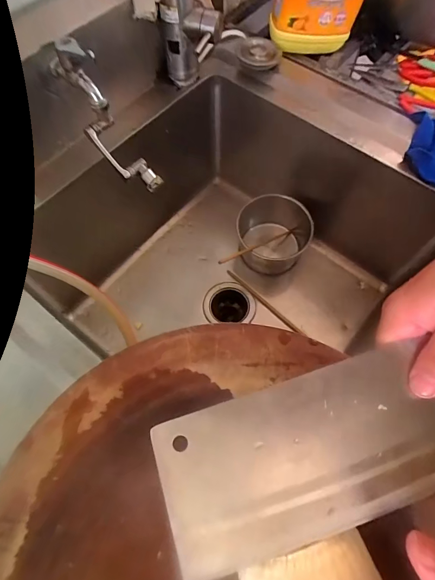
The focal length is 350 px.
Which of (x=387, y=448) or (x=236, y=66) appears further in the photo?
(x=236, y=66)

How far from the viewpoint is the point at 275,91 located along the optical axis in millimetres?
633

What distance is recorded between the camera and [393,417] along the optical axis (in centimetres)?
23.3

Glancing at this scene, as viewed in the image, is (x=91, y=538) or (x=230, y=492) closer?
(x=230, y=492)

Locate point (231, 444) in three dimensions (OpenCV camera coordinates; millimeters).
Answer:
(9, 102, 227)

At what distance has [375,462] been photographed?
0.224 m

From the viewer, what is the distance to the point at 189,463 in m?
0.222

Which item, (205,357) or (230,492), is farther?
(205,357)

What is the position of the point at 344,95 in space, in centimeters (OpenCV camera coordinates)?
(22.6, -34.8, 61.6)

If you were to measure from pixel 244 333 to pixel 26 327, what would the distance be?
0.277m

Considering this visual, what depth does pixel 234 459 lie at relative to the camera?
0.224 metres

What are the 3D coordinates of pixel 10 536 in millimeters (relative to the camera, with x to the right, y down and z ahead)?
(-170, 202, 283)

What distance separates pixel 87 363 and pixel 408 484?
0.338m

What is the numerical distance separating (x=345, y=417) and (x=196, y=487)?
0.109 metres

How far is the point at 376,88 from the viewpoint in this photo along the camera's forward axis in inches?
25.00

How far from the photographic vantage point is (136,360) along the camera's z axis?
34.1 cm

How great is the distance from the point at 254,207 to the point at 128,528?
0.657 meters

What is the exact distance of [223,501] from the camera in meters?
0.216

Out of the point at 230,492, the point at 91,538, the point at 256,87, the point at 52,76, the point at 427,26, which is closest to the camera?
the point at 230,492

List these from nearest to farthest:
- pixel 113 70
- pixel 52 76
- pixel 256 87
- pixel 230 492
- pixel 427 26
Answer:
1. pixel 230 492
2. pixel 52 76
3. pixel 113 70
4. pixel 256 87
5. pixel 427 26

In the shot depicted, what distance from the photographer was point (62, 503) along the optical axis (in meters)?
0.292

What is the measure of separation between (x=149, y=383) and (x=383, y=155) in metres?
0.515

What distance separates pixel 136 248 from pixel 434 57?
0.721m
